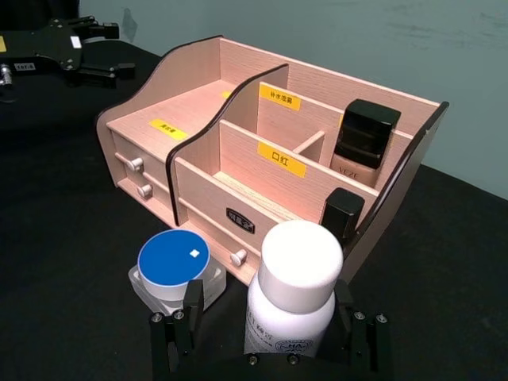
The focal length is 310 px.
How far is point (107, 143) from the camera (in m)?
0.337
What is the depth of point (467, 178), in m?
0.423
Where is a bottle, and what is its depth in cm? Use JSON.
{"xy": [291, 297], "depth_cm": 13.2}
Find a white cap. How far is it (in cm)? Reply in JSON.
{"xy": [300, 267], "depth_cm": 13.0}
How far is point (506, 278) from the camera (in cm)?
29.6
